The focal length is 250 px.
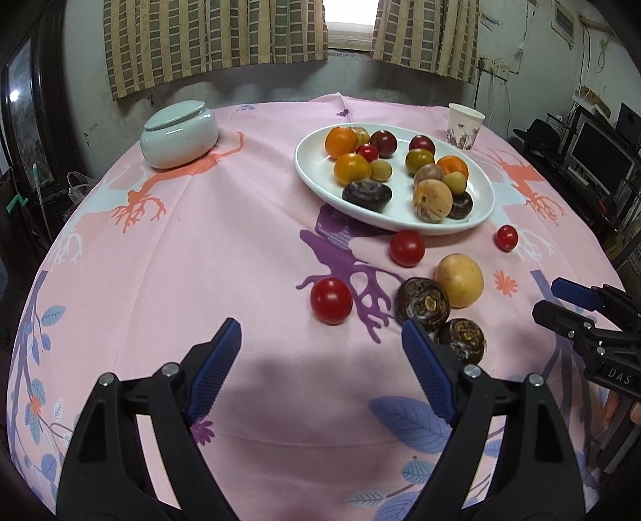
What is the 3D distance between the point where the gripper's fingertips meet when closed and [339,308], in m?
0.032

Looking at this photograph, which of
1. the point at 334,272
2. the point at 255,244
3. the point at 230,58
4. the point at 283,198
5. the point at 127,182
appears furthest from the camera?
the point at 230,58

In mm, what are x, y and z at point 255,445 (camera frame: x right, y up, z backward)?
(-40, -118, -114)

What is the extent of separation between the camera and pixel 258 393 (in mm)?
138

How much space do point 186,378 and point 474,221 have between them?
0.242 meters

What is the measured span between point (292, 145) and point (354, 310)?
0.266 meters

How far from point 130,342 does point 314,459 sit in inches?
6.43

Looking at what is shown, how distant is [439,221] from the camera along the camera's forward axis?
236mm

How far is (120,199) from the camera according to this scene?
26.6 cm

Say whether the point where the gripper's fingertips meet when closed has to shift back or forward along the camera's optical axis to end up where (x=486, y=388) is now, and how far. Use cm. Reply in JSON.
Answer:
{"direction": "back", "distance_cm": 7.1}

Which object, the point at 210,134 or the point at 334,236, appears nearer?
the point at 334,236

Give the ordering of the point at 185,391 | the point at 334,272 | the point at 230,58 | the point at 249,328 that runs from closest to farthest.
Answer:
1. the point at 185,391
2. the point at 249,328
3. the point at 334,272
4. the point at 230,58

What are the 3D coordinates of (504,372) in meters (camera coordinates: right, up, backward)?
(0.147, -0.095, -0.138)

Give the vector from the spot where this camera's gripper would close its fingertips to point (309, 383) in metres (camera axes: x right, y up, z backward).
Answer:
(-0.007, -0.049, -0.014)

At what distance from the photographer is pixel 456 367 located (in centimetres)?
7.4

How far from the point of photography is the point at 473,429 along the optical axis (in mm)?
44

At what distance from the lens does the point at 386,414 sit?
129 mm

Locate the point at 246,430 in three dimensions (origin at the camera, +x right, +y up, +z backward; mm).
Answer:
(-46, -110, -121)

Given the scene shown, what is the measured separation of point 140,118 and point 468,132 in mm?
1229

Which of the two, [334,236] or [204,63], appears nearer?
[334,236]

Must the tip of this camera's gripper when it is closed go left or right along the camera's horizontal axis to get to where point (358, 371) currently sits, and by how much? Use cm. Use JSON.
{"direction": "right", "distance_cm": 2.6}

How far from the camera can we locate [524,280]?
19.5cm

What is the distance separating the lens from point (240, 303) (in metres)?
0.180

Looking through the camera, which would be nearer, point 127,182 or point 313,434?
point 313,434

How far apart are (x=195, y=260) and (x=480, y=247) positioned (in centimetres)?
28.6

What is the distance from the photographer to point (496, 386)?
0.204 ft

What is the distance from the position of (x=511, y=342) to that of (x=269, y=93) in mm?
1060
